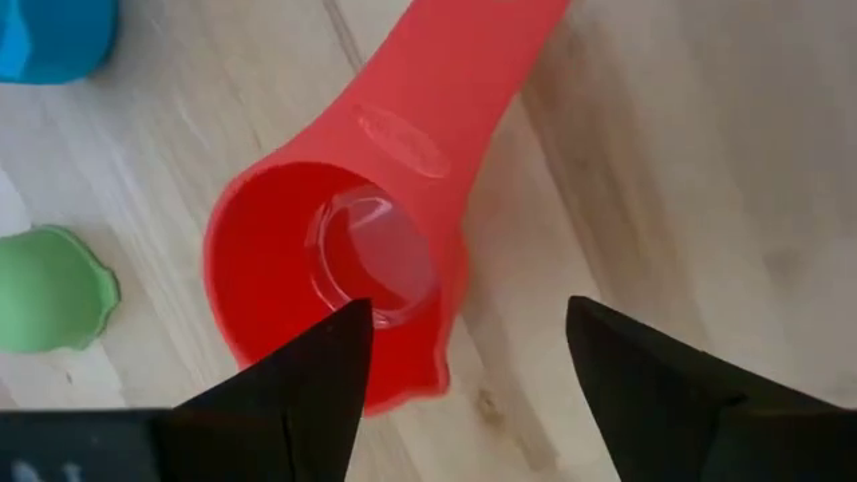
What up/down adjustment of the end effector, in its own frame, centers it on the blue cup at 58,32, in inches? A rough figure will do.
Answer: 3 inches up.
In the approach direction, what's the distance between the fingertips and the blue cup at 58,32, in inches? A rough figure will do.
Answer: ~3 inches.
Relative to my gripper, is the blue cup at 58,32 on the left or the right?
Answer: Left.
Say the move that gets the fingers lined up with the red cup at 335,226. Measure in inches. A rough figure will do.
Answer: 2 inches to the left, 0 inches up.
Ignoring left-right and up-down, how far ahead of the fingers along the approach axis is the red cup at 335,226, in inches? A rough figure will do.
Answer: ~2 inches.
